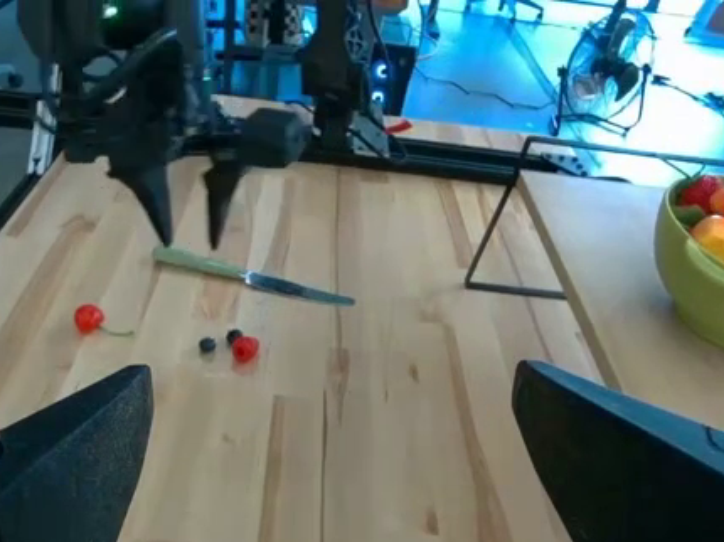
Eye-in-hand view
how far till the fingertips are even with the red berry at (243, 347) 34.9 cm from the fingertips.
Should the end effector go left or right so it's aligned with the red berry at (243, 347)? That's left.
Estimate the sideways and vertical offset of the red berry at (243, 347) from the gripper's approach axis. Go 5.7 cm left and 15.4 cm down.
